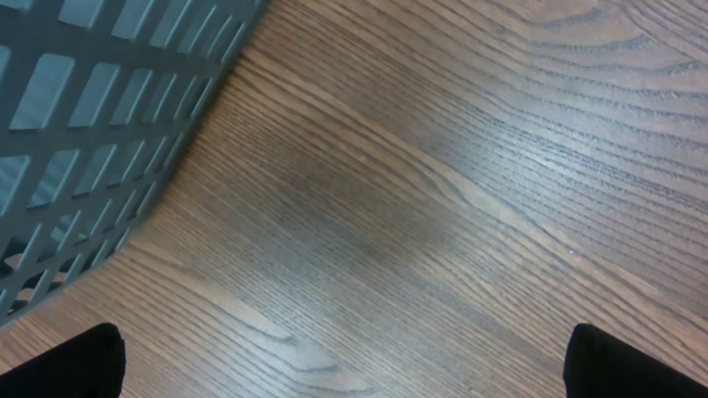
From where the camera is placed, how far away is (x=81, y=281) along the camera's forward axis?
324 mm

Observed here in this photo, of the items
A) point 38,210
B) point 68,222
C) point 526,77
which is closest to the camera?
point 38,210

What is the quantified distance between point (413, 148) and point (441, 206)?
4.2 cm

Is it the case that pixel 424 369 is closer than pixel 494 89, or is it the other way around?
pixel 494 89

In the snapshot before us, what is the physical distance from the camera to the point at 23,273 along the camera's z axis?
189 millimetres

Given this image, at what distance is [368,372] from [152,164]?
8.15 inches

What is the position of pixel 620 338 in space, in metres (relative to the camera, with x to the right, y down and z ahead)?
(0.173, 0.090, 0.276)

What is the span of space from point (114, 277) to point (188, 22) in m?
0.220

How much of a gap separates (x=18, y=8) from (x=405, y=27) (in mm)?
203

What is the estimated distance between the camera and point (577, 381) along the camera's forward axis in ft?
0.277

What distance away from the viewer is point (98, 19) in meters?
0.143

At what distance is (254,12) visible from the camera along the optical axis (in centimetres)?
25.6

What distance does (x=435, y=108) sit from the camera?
0.268 m

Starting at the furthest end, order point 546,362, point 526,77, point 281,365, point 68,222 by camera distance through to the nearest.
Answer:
point 281,365 → point 546,362 → point 526,77 → point 68,222

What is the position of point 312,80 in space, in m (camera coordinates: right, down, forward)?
(-0.027, -0.078, 0.275)

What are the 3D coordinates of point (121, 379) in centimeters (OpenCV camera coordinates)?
(-5.3, 4.1, 9.3)

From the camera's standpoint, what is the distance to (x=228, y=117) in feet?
0.941

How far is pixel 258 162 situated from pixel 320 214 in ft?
0.184

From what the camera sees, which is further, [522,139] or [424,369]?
[424,369]

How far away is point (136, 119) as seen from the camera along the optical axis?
20.7 centimetres

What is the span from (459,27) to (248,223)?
19.0cm

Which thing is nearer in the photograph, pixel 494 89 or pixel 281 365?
pixel 494 89

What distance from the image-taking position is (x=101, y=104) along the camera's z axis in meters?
0.177
